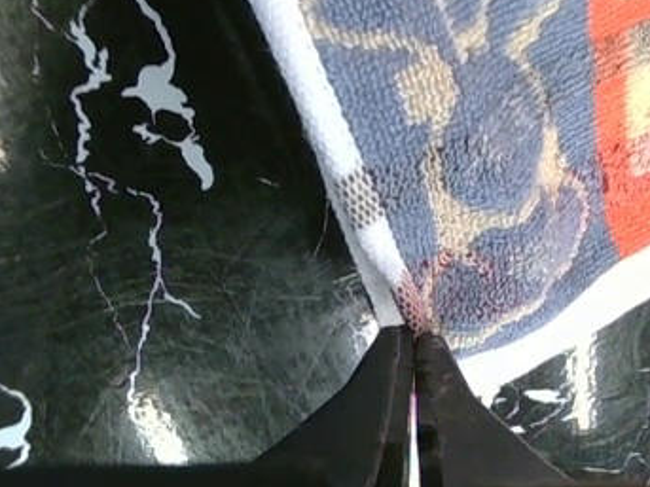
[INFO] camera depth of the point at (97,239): 15 centimetres
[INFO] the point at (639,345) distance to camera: 21 centimetres
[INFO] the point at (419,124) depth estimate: 13 centimetres
